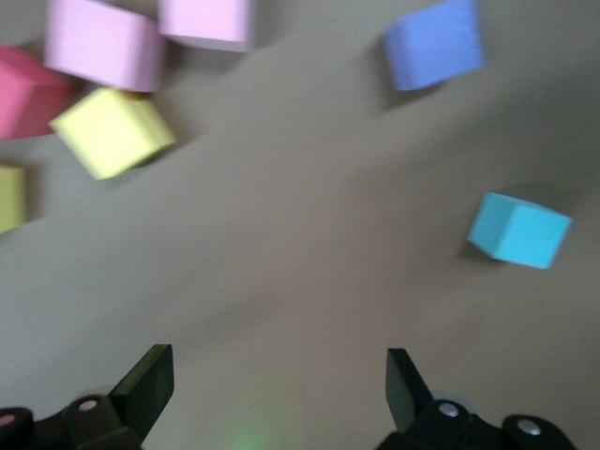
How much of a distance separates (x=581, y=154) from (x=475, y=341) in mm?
257

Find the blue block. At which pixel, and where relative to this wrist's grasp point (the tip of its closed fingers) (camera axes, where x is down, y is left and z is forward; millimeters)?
[520,229], offset (-62, -231, 201)

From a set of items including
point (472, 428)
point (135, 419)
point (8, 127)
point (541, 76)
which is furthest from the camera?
point (541, 76)

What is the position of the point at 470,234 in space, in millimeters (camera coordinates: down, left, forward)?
(7, -197, 427)

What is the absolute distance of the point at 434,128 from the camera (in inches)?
15.25

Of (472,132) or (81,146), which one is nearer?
(81,146)

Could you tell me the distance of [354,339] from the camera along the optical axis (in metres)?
0.47

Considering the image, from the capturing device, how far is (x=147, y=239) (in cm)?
41.8

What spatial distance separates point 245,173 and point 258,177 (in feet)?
0.05

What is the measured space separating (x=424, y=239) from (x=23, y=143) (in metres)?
0.45

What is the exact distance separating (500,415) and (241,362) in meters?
0.38

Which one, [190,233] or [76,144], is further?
[190,233]

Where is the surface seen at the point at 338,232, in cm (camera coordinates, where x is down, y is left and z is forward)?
(0.5, -4.2, 42.2)

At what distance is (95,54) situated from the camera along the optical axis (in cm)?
30.2

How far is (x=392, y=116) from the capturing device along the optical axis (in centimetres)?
38.2

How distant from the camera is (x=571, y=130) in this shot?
39.3 centimetres

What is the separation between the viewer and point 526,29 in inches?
14.16

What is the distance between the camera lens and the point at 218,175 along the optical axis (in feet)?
1.30
